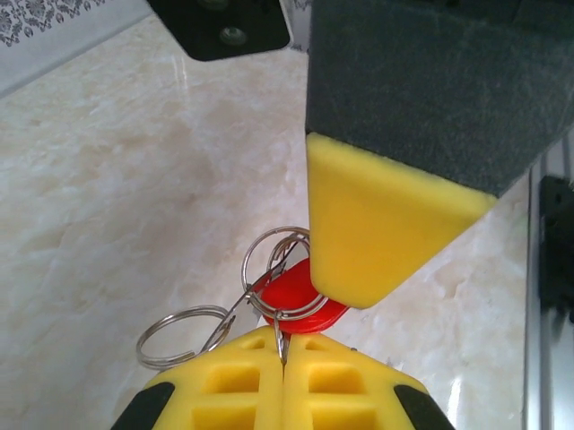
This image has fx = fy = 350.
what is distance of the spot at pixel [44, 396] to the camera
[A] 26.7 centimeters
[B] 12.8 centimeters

A

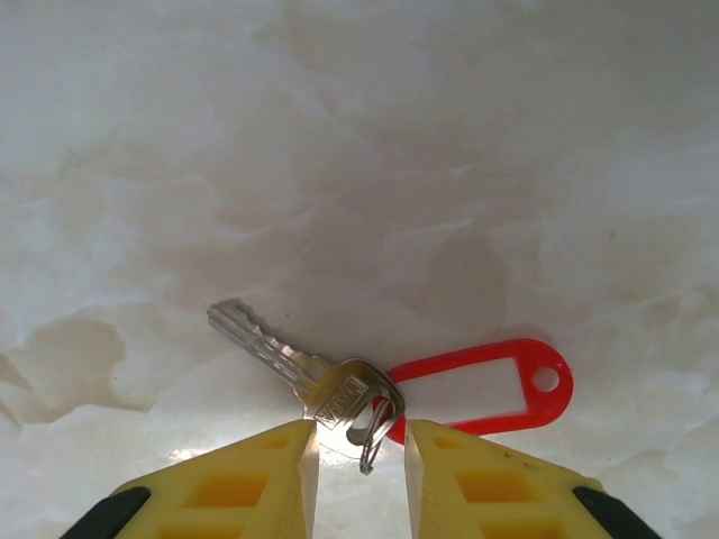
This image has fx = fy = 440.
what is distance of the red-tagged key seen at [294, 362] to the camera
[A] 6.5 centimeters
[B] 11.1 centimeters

B

